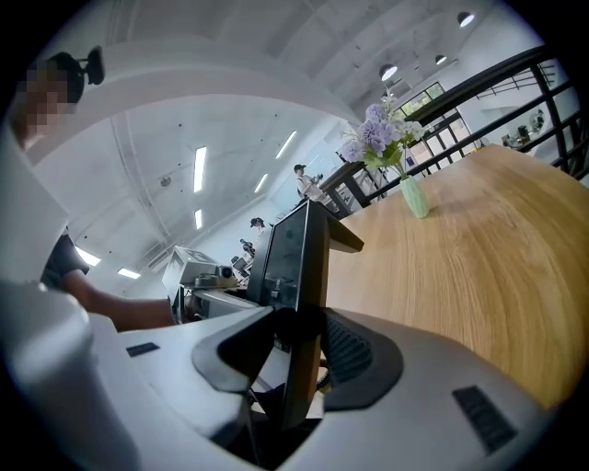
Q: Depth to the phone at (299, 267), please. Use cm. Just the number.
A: 10.3
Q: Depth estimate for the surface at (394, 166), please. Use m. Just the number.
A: 0.286
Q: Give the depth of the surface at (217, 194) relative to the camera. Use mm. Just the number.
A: 4468
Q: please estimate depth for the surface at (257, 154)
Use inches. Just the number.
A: 167.9
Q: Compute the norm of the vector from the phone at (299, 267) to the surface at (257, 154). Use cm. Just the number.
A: 528.9
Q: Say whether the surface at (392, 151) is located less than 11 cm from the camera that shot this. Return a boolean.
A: False
